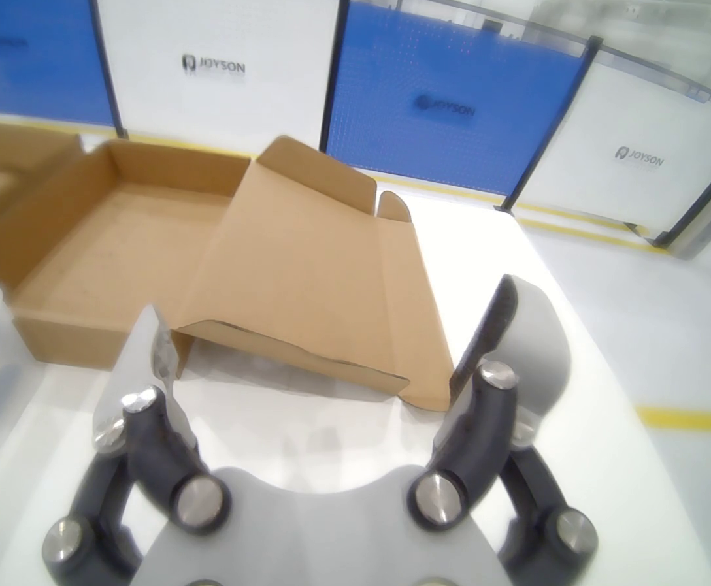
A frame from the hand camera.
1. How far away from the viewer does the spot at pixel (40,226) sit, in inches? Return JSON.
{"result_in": 12.2}
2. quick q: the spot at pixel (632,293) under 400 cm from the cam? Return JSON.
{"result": true}
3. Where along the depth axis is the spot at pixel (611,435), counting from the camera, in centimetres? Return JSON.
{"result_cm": 32.7}
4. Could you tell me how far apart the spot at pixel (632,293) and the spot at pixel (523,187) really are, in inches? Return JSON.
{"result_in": 40.4}
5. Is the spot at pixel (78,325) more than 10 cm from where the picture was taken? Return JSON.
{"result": true}
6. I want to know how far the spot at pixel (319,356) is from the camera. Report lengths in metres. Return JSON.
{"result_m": 0.227}
